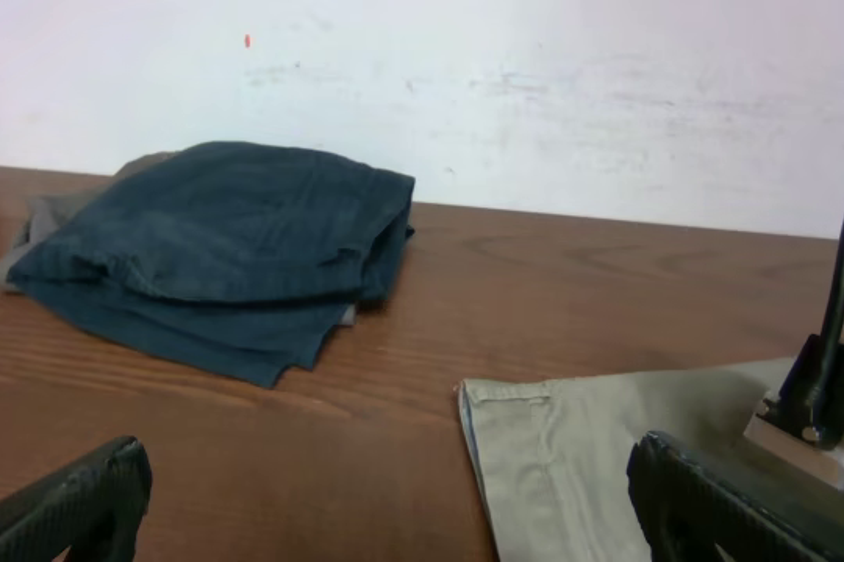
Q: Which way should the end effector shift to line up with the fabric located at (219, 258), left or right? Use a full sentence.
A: Horizontally, the fabric located at (219, 258) is offset from the gripper to the left.
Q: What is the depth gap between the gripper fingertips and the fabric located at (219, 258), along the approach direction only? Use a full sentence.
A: The approach-axis offset between the TCP and the fabric located at (219, 258) is 0.287 metres.
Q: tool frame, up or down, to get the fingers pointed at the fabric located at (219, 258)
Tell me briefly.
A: It's down in the gripper's frame.
